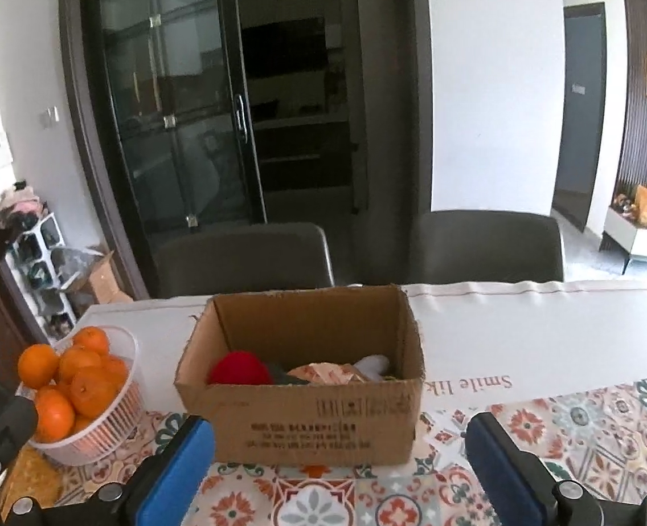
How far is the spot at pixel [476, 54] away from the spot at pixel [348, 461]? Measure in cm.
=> about 141.7 centimeters
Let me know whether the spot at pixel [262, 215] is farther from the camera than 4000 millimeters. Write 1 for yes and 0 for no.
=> 0
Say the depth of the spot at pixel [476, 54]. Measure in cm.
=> about 110.7 centimeters
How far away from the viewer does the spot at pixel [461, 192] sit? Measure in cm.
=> about 140.3 centimeters
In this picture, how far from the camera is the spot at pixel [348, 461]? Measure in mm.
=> about 342 millimeters
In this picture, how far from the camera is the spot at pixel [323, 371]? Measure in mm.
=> about 344 millimeters
